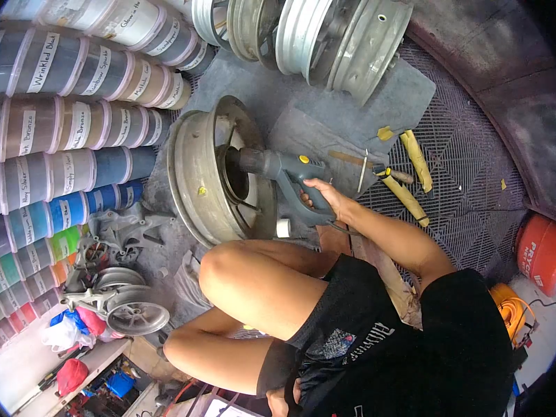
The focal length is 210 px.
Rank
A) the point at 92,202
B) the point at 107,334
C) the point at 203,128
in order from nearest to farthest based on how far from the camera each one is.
the point at 203,128
the point at 92,202
the point at 107,334

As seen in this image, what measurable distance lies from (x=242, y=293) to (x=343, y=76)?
46.5 centimetres

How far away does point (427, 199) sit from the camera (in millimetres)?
614

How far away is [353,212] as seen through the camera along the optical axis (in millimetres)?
457

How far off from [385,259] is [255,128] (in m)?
0.551

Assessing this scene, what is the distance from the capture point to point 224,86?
2.145 ft

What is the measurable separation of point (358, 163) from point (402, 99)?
0.281m

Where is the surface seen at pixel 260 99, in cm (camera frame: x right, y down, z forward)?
(-5.4, -36.2, 64.4)

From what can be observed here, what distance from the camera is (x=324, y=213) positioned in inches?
18.76

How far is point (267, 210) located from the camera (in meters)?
0.641

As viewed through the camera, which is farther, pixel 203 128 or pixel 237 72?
pixel 237 72

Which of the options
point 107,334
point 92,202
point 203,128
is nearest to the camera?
point 203,128

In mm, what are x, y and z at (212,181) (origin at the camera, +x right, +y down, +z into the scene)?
(-113, -47, 352)

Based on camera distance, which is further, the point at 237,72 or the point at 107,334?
the point at 107,334

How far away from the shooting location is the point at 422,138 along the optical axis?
22.42 inches

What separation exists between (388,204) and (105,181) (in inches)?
38.33

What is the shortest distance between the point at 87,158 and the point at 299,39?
0.660 metres

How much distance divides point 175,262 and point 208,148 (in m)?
0.728

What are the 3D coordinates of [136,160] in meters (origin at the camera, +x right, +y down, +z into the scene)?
(-0.539, -0.183, 0.672)

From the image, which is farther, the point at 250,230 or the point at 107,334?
the point at 107,334

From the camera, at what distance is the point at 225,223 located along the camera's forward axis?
41.2 cm

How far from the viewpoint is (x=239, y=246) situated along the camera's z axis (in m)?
0.363

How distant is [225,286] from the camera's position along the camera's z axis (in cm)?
30.3
